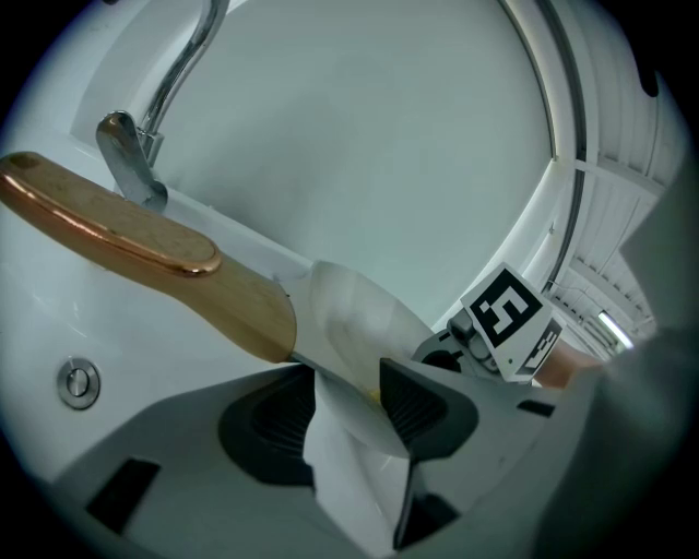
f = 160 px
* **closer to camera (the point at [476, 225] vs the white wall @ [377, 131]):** the white wall @ [377, 131]
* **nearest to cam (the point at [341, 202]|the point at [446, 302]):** the point at [341, 202]
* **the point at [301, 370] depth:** 79 millimetres
